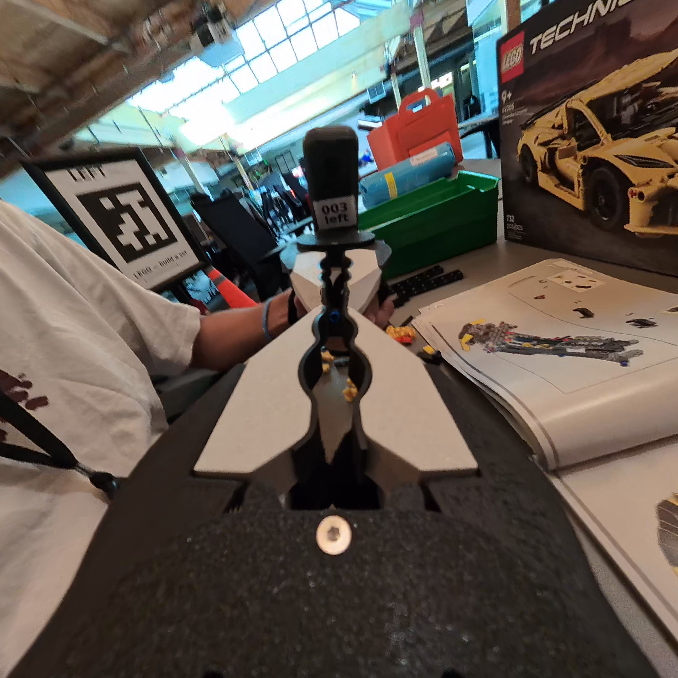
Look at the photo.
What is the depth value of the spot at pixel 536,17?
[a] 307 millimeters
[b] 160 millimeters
[a]
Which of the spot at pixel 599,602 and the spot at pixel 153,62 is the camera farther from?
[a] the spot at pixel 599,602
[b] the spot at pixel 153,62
[b]
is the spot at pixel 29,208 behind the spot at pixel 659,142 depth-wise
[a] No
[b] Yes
[b]
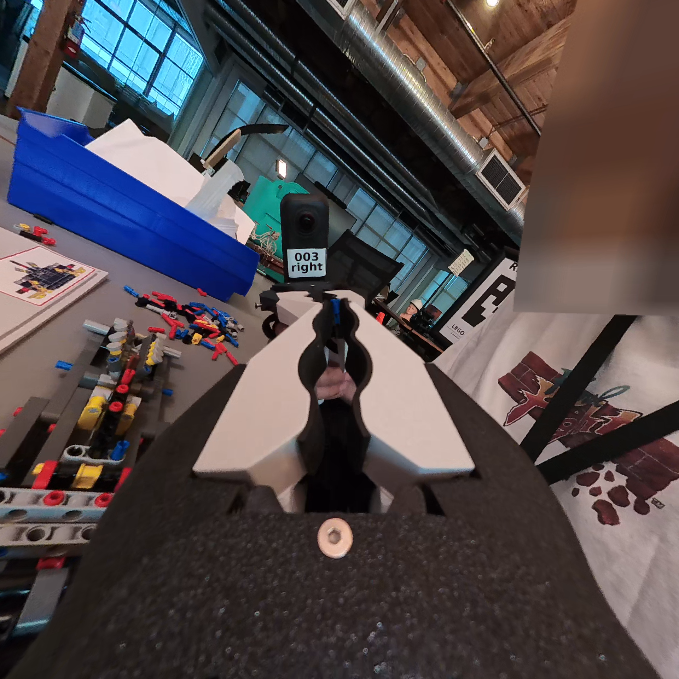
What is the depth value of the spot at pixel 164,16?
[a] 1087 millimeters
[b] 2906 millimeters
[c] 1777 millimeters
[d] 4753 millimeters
[d]
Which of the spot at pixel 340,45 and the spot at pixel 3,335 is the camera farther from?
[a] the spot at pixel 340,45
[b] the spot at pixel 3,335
[a]
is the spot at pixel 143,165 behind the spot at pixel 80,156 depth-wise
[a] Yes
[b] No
[a]
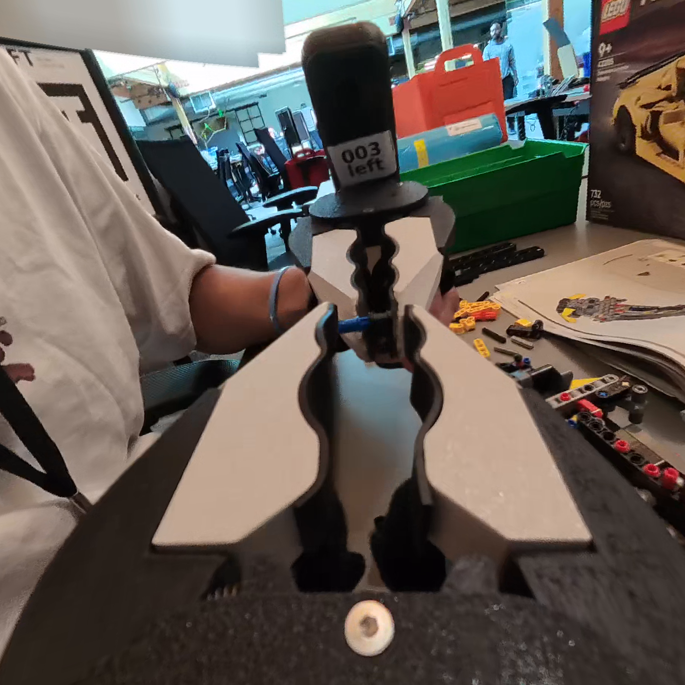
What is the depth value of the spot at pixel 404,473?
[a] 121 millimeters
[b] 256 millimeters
[b]
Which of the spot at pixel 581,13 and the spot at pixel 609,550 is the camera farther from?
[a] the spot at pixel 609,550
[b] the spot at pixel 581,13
[b]
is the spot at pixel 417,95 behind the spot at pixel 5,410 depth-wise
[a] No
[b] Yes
[b]
